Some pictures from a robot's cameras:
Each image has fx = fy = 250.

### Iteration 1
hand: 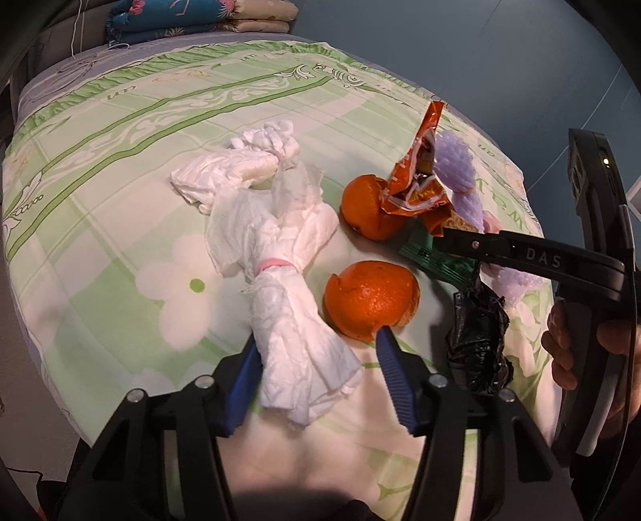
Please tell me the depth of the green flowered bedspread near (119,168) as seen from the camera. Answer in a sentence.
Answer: From where the picture was taken, the green flowered bedspread near (119,168) is about 14.8 centimetres away.
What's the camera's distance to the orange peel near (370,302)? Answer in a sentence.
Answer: From the lens, the orange peel near (370,302) is about 13.0 centimetres away.
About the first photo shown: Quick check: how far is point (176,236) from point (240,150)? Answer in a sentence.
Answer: Between point (176,236) and point (240,150), the distance is 9.1 centimetres.

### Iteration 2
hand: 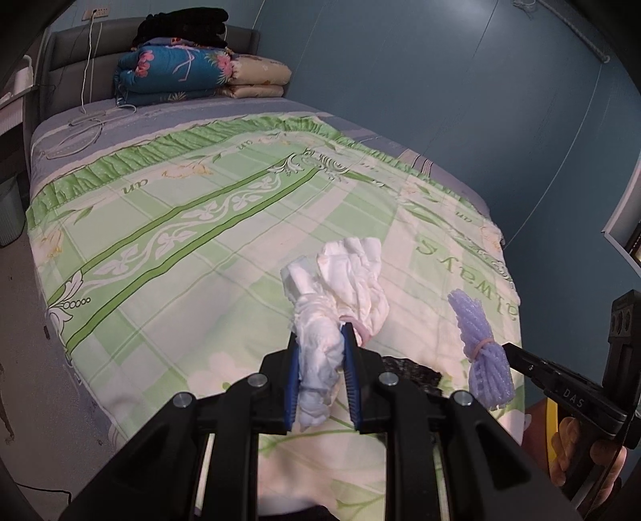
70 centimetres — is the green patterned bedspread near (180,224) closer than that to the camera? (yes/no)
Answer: Yes.
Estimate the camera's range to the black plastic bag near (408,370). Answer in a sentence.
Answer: The camera's distance to the black plastic bag near (408,370) comes out to 26.7 centimetres.
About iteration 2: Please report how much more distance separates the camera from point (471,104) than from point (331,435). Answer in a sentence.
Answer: The front-to-back separation from point (331,435) back to point (471,104) is 88.1 centimetres.
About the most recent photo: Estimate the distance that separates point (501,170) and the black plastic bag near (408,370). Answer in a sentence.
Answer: The segment joining point (501,170) and the black plastic bag near (408,370) has a length of 163.3 centimetres.
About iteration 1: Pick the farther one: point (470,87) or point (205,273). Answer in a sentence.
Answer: Between point (470,87) and point (205,273), the more distant from the lens is point (470,87).
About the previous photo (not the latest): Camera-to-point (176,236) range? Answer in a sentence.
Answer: The distance from the camera to point (176,236) is 13.8 centimetres.
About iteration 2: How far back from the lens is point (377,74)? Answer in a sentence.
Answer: Point (377,74) sits 126.6 centimetres from the camera.
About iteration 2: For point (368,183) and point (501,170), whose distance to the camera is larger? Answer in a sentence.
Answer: For point (368,183) versus point (501,170), the deeper object is point (501,170).
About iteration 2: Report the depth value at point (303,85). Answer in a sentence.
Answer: The camera sees point (303,85) at a depth of 154.3 centimetres.
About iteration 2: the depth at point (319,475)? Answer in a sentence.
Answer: From where the picture was taken, point (319,475) is about 16.4 centimetres away.
